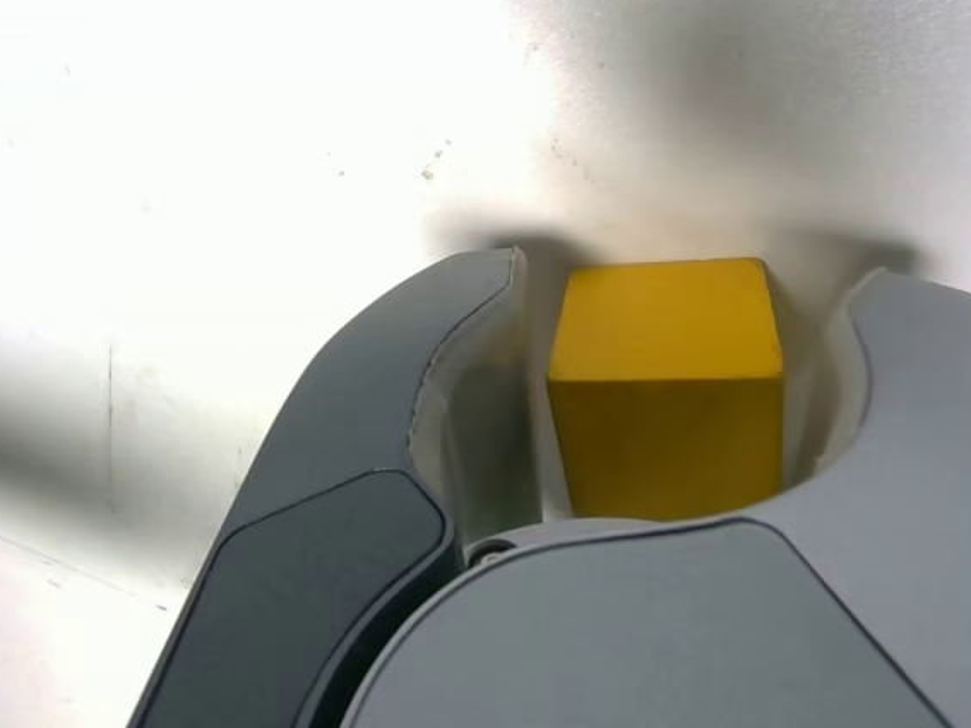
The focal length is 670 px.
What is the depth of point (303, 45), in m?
0.134
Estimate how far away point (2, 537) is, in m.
0.275
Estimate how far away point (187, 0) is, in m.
0.134
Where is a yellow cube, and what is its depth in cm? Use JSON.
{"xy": [665, 367], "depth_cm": 11.4}
